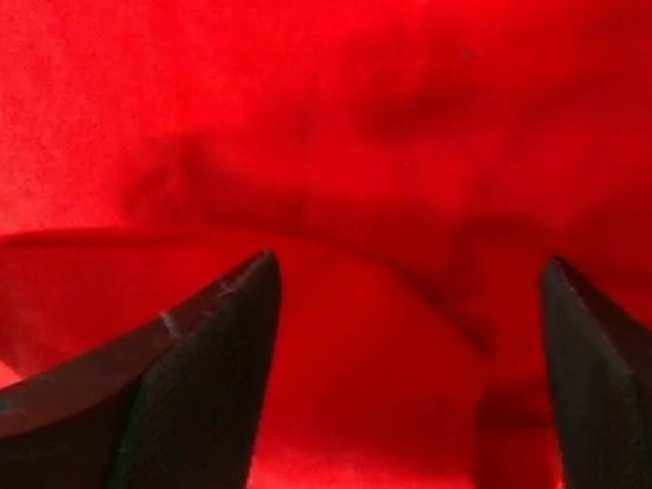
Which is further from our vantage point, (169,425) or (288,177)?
(288,177)

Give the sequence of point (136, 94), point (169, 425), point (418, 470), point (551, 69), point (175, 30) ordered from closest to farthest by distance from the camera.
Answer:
point (169, 425) → point (551, 69) → point (418, 470) → point (175, 30) → point (136, 94)

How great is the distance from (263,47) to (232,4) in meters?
0.011

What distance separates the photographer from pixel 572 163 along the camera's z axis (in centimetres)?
13.3

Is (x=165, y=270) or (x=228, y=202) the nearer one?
(x=165, y=270)

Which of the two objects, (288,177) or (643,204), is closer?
(643,204)

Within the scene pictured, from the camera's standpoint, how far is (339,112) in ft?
0.533

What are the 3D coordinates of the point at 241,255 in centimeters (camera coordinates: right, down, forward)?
(-1.9, 0.2, 18.4)

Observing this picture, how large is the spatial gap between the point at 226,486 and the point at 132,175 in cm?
12.8

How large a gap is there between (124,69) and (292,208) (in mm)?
56

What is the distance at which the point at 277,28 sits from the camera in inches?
6.27

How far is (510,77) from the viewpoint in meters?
0.131

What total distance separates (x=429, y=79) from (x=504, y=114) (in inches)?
0.63

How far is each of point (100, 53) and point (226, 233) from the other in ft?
0.188

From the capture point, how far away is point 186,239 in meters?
0.187

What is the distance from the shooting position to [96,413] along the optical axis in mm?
80

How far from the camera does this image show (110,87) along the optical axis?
0.208 metres

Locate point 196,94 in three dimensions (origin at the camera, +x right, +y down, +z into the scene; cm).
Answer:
(-3.1, -3.6, 18.8)

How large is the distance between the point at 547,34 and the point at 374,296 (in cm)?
7.3

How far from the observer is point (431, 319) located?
17.1 cm

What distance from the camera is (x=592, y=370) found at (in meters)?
0.096

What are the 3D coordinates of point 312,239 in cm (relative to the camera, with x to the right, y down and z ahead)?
(-0.3, -0.2, 19.2)

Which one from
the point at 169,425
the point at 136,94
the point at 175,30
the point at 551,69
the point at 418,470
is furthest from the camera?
the point at 136,94
